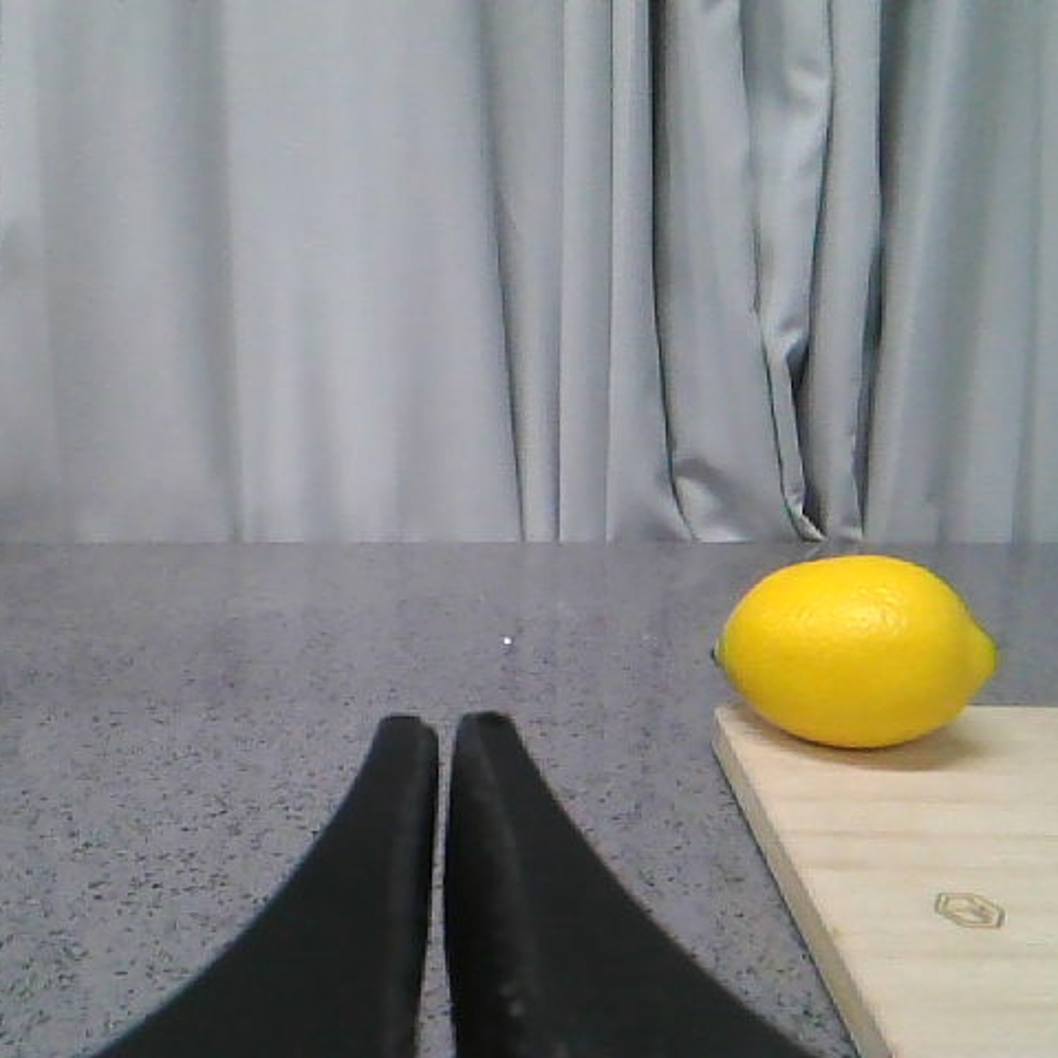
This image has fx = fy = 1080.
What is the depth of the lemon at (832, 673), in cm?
37.0
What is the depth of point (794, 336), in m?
0.697
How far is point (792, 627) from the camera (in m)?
0.375
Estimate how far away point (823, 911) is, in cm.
29.3
